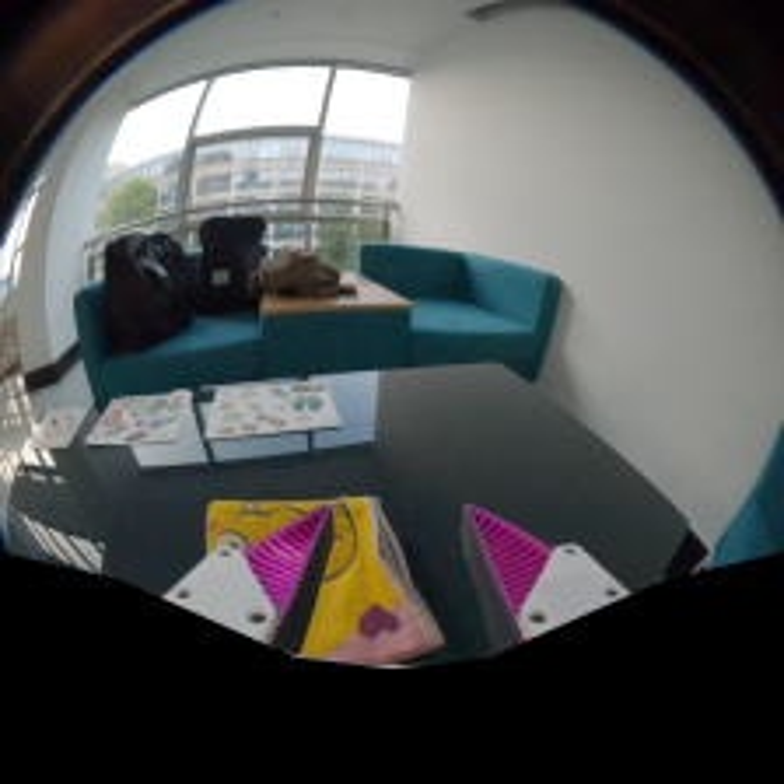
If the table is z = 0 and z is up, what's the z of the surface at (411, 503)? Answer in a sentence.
Relative to the table, the height of the surface at (411, 503) is 0.0cm.
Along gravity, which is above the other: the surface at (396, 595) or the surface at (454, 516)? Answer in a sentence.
The one that's higher is the surface at (396, 595).
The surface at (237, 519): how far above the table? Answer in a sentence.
Relative to the table, the height of the surface at (237, 519) is 3.3cm.
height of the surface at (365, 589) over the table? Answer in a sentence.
Measured up from the table, the surface at (365, 589) is at 2.7cm.
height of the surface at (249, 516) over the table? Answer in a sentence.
Relative to the table, the height of the surface at (249, 516) is 3.4cm.
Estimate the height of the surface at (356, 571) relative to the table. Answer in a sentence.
Relative to the table, the height of the surface at (356, 571) is 2.5cm.
